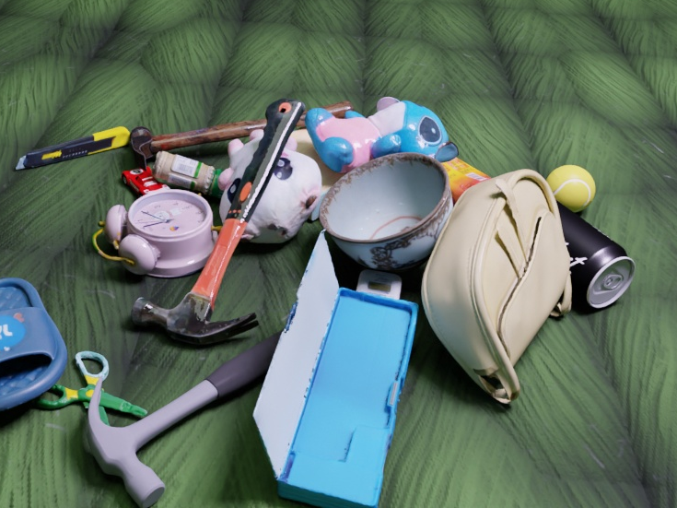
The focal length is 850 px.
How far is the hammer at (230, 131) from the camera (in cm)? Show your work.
Opposite edges: (135, 154), (350, 102)
Actual size across the view ≈ 32.1 cm
Size in pixels = √((350 - 135)² + (154 - 102)²) = 221 px
Depth = focal length × actual size / size in pixels = 850 × 32.1 / 221 = 123.5 cm
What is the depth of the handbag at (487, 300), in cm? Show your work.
Opposite edges: (506, 172), (504, 404)
Actual size across the view ≈ 24.8 cm
Size in pixels = √((506 - 504)² + (404 - 172)²) = 232 px
Depth = focal length × actual size / size in pixels = 850 × 24.8 / 232 = 90.9 cm
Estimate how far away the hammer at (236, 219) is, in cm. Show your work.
Opposite edges: (298, 100), (145, 324)
Actual size across the view ≈ 31.6 cm
Size in pixels = √((298 - 145)² + (324 - 100)²) = 271 px
Depth = focal length × actual size / size in pixels = 850 × 31.6 / 271 = 99.1 cm
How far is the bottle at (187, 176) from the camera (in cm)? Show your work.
Opposite edges: (153, 164), (219, 182)
Actual size across the view ≈ 9.2 cm
Size in pixels = √((219 - 153)² + (182 - 164)²) = 68 px
Depth = focal length × actual size / size in pixels = 850 × 9.2 / 68 = 115.0 cm
